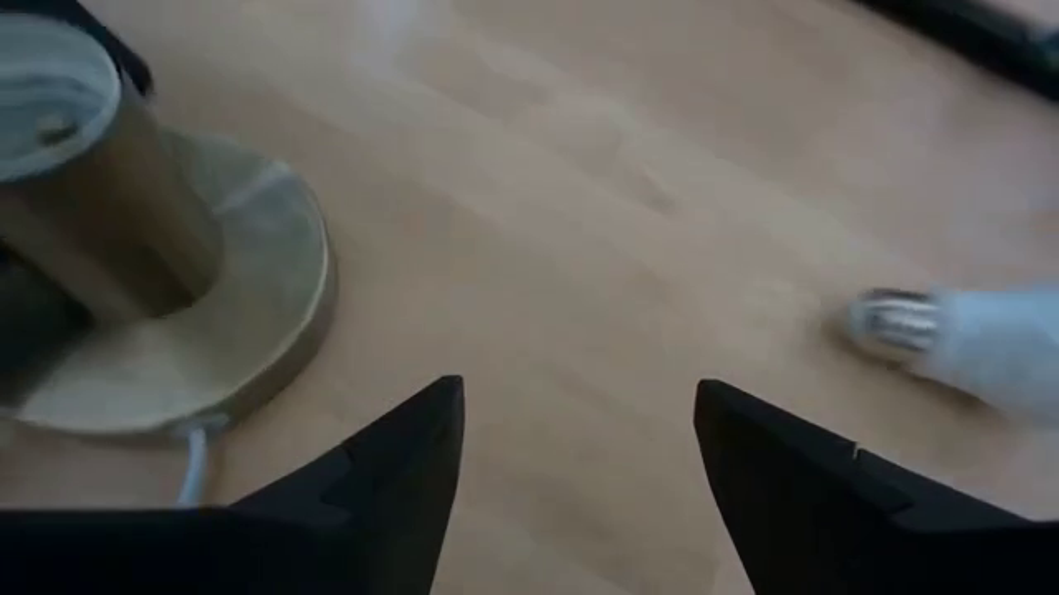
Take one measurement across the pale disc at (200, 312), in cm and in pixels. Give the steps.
True size ≈ 9.2 cm
Opposite edges: (126, 434), (289, 169)
Apparent size = √((289 - 126)² + (434 - 169)²) = 311 px
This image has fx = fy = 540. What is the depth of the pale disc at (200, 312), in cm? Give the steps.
Depth = focal length · true size / apparent size = 540 · 9.2 / 311 = 16.0 cm
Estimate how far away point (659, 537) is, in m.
0.160
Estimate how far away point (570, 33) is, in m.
0.253
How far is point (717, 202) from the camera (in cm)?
22.1
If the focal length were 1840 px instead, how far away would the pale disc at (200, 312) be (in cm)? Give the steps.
Depth = focal length · true size / apparent size = 1840 · 9.2 / 311 = 54.4 cm
